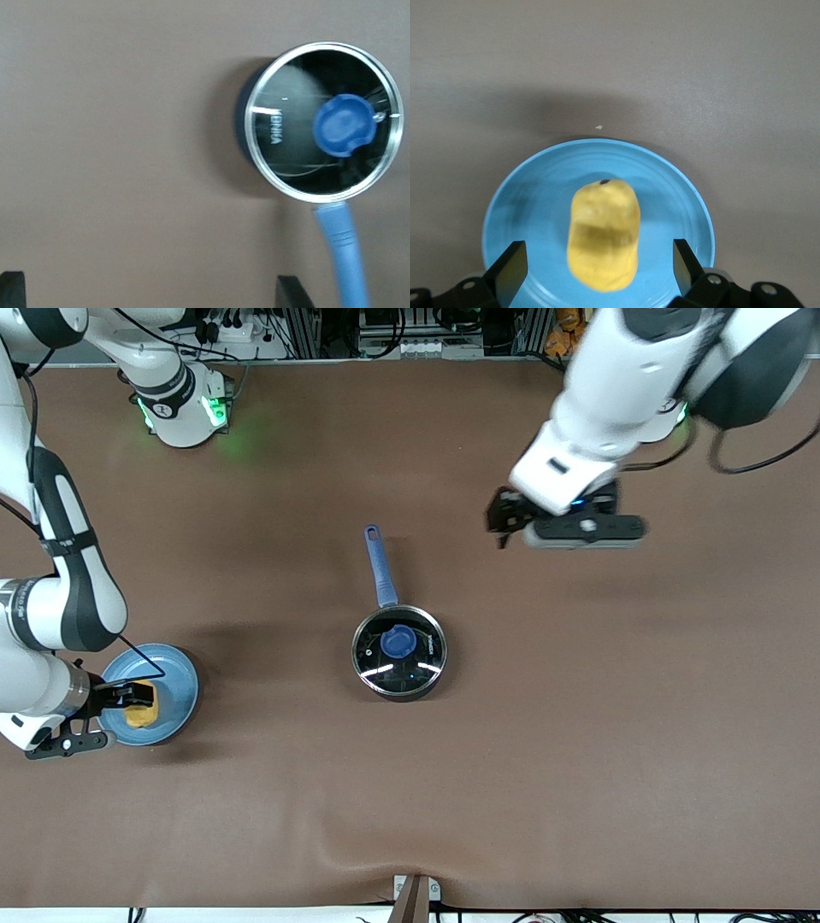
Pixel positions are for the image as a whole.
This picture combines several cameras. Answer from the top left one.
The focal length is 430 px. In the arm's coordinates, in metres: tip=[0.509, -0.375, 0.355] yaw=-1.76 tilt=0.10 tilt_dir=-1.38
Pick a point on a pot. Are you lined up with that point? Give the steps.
Pot: pixel (323, 124)
Where the gripper would land: (142, 175)
Gap right in the image: about 0.171 m
Gap up in the image: about 0.061 m
Image right, in the arm's axes = (cos(yaw), sin(yaw)) = (cos(-1.76), sin(-1.76)) = (-0.188, -0.982)
Image up, in the arm's axes = (-sin(yaw), cos(yaw)) = (0.982, -0.188)
Move = gap right * image right + gap up * image up = 0.171 * (-0.188, -0.982) + 0.061 * (0.982, -0.188) = (0.028, -0.179) m
Goal = tip + move = (0.509, -0.375) + (0.028, -0.179) = (0.537, -0.554) m
Length of the move = sqrt(0.028^2 + (-0.179)^2) = 0.181 m
Lined up (within 0.02 m)? 0.181 >= 0.02, so no
